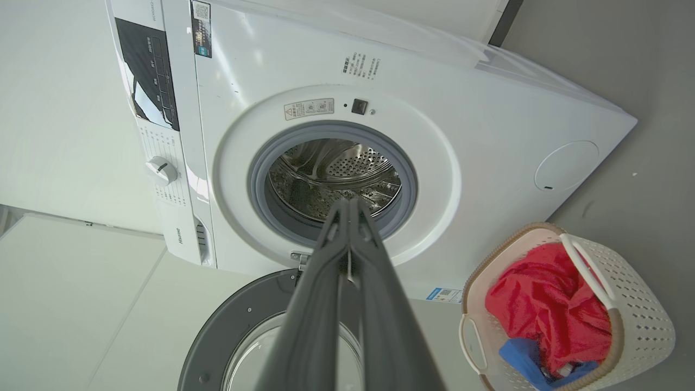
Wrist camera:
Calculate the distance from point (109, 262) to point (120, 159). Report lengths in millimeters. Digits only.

463

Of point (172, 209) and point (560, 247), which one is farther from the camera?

point (172, 209)

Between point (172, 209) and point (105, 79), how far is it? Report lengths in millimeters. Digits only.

691

